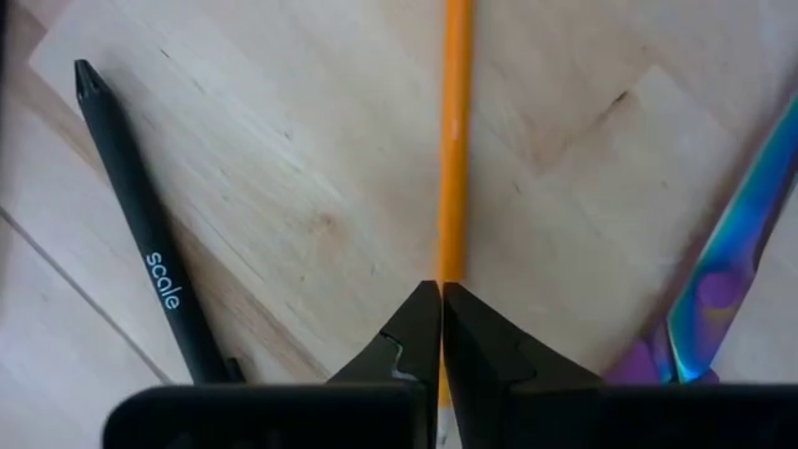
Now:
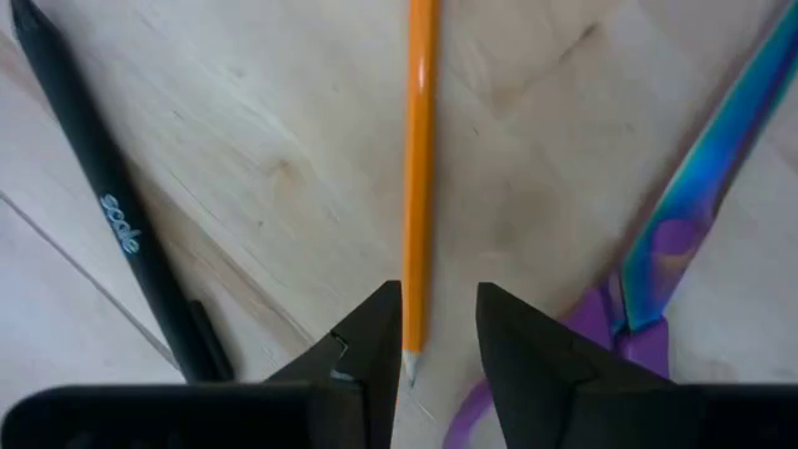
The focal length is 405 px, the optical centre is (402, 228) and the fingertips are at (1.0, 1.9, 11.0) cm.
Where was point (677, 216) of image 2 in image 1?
[719, 269]
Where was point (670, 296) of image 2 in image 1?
[717, 349]
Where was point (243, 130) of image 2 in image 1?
[289, 188]
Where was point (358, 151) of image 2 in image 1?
[401, 207]
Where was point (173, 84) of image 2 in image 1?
[223, 144]
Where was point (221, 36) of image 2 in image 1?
[271, 100]
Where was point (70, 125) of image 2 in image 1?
[121, 185]
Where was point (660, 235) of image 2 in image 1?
[703, 287]
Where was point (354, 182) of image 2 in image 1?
[398, 239]
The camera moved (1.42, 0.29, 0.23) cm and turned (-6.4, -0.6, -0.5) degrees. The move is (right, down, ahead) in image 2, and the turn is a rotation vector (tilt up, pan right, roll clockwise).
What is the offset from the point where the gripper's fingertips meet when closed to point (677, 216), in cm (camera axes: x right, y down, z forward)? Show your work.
Match in image 1: (719, 269)
Lens distortion: small
Corrected for the turn = (719, 269) rotated by (6.4, 0.6, 0.5) degrees = (724, 227)
Parallax in x = 724 - 677 = 47 px
Pixels from centre = 724 - 402 = 322 px
Depth = (focal length * move right - pixels from centre * move ahead) / parallax = (405 * 1.42 - 322 * 0.23) / 47 = (575.1 - 74.06) / 47 = 501.04 / 47 = 10.7 cm
Right of the camera = (x - centre x) * depth / focal length = (677 - 402) * 10.7 / 405 = 7.3 cm
Down from the camera = (y - centre y) * depth / focal length = (216 - 228) * 10.7 / 405 = -0.3 cm
Offset = (right, down, depth) - fingertips = (7.3, -0.3, 10.7) - (1.0, 1.9, 11.0) = (6.3, -2.2, -0.3) cm
If I closed now, would that point be between the fingertips? no
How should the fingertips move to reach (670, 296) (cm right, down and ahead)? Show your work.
Match in image 1: (717, 349)
Lens distortion: small
Corrected for the turn = (717, 349) rotated by (6.4, 0.6, 0.5) degrees = (714, 305)
Parallax in x = 714 - 670 = 44 px
Pixels from centre = 714 - 402 = 312 px
Depth = (focal length * move right - pixels from centre * move ahead) / parallax = (405 * 1.42 - 312 * 0.23) / 44 = (575.1 - 71.76) / 44 = 503.34 / 44 = 11.4 cm
Right of the camera = (x - centre x) * depth / focal length = (670 - 402) * 11.4 / 405 = 7.5 cm
Down from the camera = (y - centre y) * depth / focal length = (296 - 228) * 11.4 / 405 = 1.9 cm
Offset = (right, down, depth) - fingertips = (7.5, 1.9, 11.4) - (1.0, 1.9, 11.0) = (6.5, 0.0, 0.4) cm
If I closed now, would that point be between the fingertips? no
